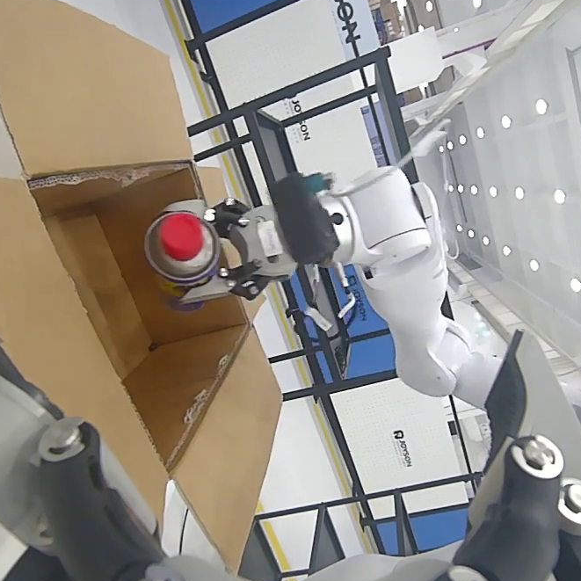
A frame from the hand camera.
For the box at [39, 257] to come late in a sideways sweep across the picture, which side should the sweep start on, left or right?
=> Right.
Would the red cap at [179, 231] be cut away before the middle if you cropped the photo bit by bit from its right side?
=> No.
